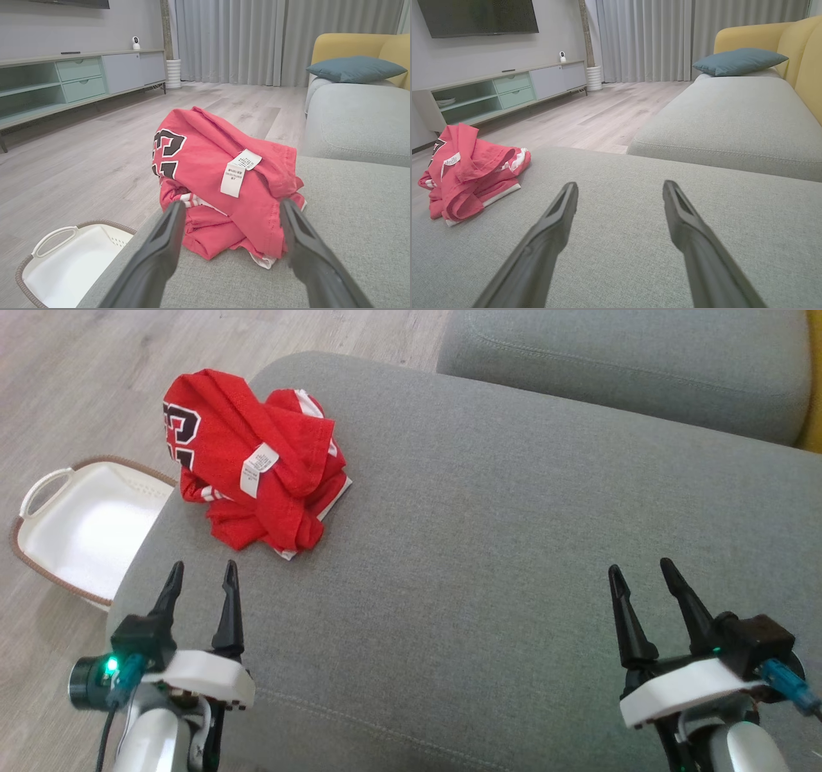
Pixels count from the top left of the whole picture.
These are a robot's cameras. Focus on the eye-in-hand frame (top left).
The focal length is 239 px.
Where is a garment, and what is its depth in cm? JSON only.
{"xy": [231, 185], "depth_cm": 26.0}
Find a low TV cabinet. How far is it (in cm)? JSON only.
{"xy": [50, 88], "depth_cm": 172.8}
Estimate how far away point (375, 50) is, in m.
2.33
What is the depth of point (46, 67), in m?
1.65
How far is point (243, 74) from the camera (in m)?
3.68
